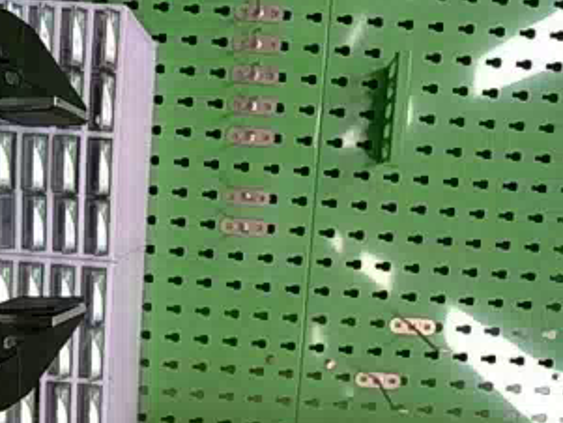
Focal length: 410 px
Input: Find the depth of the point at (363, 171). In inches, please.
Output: Roughly 27.4 inches.
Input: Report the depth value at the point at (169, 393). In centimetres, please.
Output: Roughly 71.7 centimetres.
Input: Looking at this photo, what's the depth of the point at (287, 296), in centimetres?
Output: Roughly 70.6 centimetres.
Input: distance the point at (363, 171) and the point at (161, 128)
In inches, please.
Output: Roughly 13.8 inches.
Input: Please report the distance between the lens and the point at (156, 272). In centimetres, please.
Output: Roughly 69.3 centimetres.
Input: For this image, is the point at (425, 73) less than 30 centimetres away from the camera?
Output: No.
